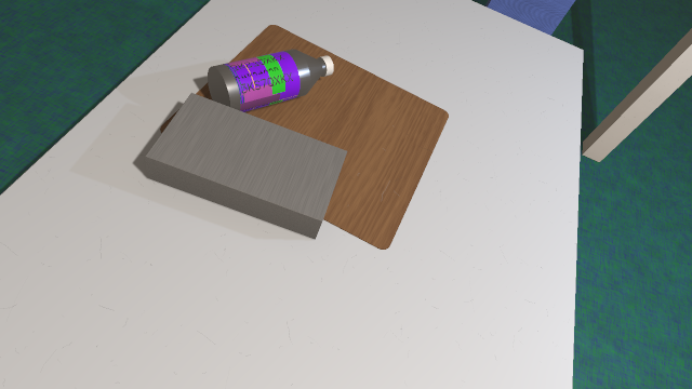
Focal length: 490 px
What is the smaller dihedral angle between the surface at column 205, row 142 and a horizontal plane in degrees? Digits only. 0
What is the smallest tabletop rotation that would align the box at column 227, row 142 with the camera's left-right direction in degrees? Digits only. 15
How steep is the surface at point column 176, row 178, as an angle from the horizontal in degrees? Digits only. 90
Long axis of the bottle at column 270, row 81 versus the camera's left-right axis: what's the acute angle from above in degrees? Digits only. 34
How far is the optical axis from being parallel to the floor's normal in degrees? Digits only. 39
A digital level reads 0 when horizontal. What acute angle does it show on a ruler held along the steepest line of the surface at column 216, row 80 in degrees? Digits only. 89
